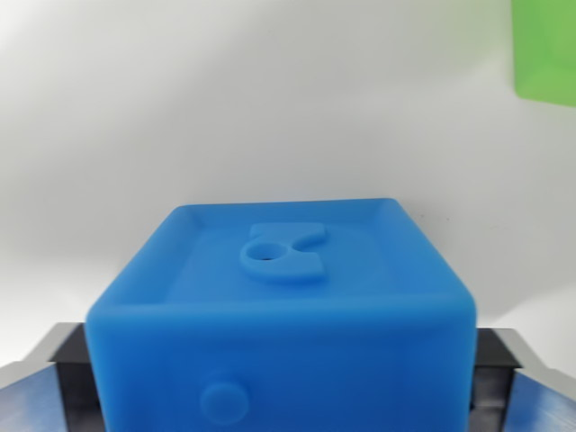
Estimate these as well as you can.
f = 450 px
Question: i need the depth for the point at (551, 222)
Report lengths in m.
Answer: 0.114

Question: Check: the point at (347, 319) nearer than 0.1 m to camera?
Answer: yes

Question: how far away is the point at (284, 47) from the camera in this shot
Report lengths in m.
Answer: 0.101

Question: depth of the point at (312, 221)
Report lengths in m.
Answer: 0.106

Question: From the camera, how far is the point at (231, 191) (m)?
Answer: 0.111

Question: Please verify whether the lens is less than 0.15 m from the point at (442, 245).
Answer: yes

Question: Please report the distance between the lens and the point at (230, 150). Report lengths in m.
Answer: 0.109

